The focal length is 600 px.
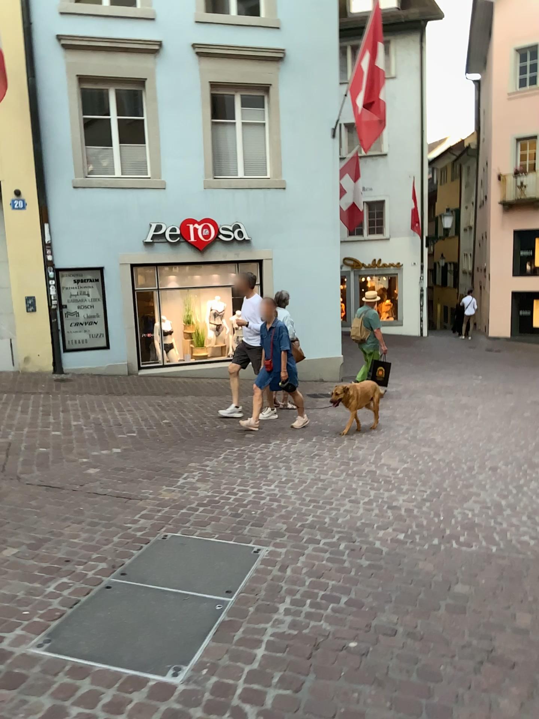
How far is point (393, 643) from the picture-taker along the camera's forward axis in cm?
248

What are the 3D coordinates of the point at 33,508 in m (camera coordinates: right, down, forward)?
(-1.45, 0.97, 3.70)

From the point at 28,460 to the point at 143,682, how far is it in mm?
2924

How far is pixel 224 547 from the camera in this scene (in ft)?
10.9

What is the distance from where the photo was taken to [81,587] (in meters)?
2.79

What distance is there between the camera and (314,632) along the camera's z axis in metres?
2.52

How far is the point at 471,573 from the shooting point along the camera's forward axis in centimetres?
321

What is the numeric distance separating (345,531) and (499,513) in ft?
4.13

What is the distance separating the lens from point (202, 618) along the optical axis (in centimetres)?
259

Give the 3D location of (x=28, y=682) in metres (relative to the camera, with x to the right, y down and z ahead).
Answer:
(-0.84, 1.16, 2.09)

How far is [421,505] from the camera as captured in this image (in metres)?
4.27

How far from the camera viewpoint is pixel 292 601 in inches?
109

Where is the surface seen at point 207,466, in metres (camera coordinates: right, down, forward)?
(-0.49, 0.93, 4.86)

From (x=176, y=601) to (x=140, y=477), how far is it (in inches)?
72.1

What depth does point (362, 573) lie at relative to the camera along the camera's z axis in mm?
3123
